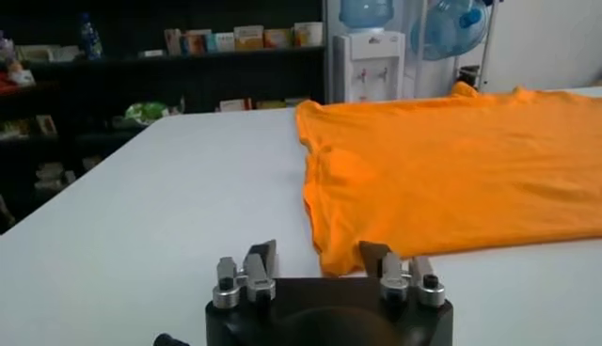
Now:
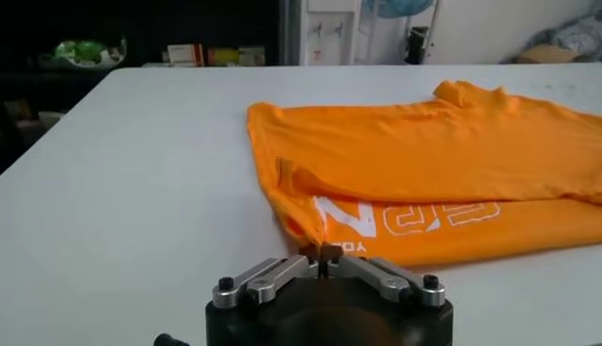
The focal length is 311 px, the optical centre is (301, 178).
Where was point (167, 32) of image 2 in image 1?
[220, 91]
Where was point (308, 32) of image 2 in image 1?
[352, 79]
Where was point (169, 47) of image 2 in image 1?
[221, 103]
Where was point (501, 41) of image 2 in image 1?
[565, 73]
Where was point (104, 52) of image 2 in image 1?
[165, 110]
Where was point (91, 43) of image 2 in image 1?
[155, 104]
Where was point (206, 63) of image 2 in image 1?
hidden
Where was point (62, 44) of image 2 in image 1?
[131, 107]
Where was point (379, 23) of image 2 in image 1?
[425, 67]
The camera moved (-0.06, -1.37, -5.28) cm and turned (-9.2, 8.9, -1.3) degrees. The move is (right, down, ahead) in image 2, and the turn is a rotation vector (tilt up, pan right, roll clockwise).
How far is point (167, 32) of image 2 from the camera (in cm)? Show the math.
Match in image 1: (220, 91)
Lens distortion: small
Without the rotation = (220, 91) rotated by (9.2, -8.9, 1.3) degrees = (161, 24)
Parallax in y = 24 - 32 = -8 px, too small to triangulate
Depth by eye ~ 165.0 cm
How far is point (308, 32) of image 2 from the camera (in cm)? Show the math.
Match in image 1: (352, 79)
Lens distortion: small
Without the rotation = (352, 79) rotated by (9.2, -8.9, 1.3) degrees = (308, 23)
Parallax in y = 23 - 32 = -9 px, too small to triangulate
Depth by eye ~ 147.2 cm
